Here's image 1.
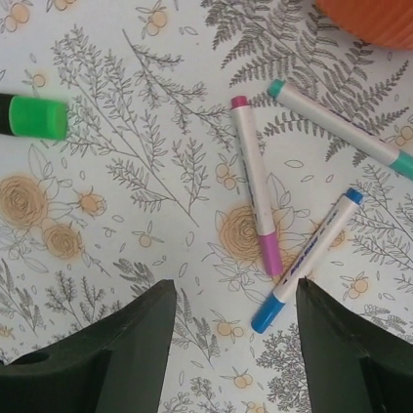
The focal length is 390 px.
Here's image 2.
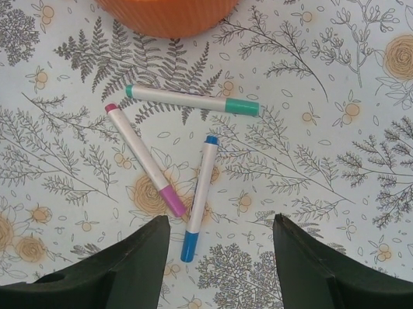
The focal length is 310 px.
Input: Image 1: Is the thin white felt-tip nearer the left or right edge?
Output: Right
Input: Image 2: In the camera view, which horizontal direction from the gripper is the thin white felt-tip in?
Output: Left
